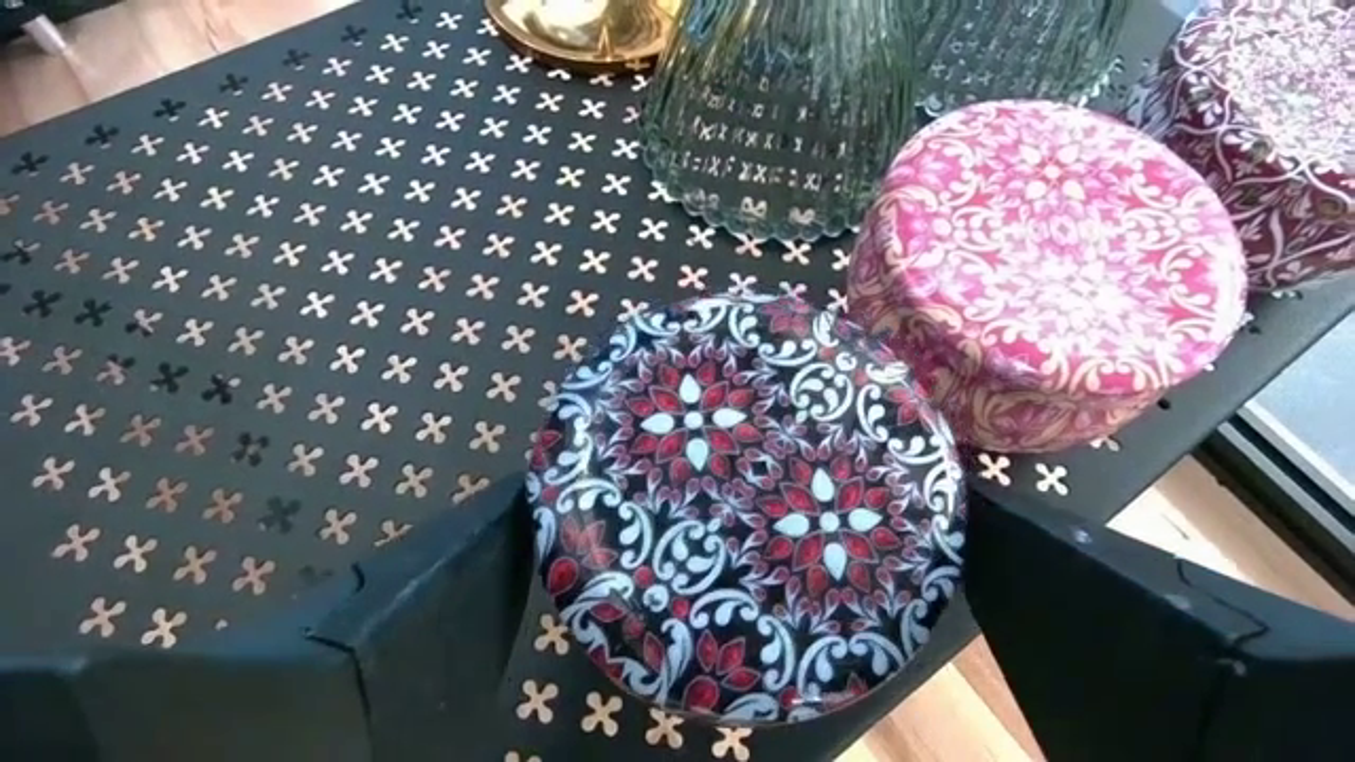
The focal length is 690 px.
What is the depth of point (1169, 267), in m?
0.106
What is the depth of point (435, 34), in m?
0.182
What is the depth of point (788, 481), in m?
0.088
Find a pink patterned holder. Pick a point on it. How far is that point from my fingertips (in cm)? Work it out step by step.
Where the fingertips would meet: at (755, 500), depth ≈ 10.9 cm
Pink patterned holder: at (1051, 267), depth ≈ 10.6 cm
Forward = object depth − fingertip depth = 10.6 − 10.9 = -0.3 cm
Right of the fingertips ≈ 4.6 cm
Down from the fingertips ≈ -3.6 cm
Total distance = √(forward² + right² + down²) = √((-0.3)² + 4.6² + (-3.6)²) = 5.8 cm
